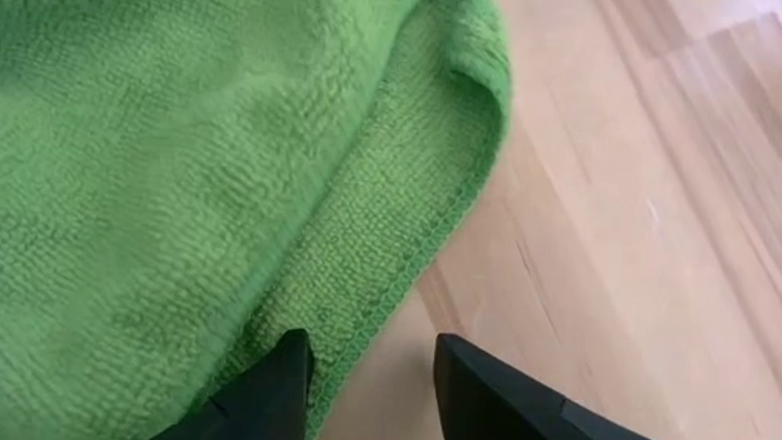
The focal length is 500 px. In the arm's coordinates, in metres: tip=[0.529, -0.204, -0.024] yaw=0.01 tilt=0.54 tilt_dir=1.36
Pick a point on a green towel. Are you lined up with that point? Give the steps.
Green towel: pixel (159, 176)
Going straight down, the gripper lands at: (371, 362)
Error right in the picture ≈ -0.047 m
Error up in the picture ≈ 0.039 m
Picture right, in the arm's axes = (cos(yaw), sin(yaw)) = (cos(0.01), sin(0.01)) = (1.000, 0.010)
Picture up, in the arm's axes = (-sin(yaw), cos(yaw)) = (-0.010, 1.000)
Move = error right × picture right + error up × picture up = -0.047 × (1.000, 0.010) + 0.039 × (-0.010, 1.000) = (-0.047, 0.039) m
Target = tip + move = (0.529, -0.204) + (-0.047, 0.039) = (0.482, -0.165) m
Length of the move = √((-0.047)² + 0.039²) = 0.061 m
Lined up (within 0.02 m)? 0.061 ≥ 0.02, so no
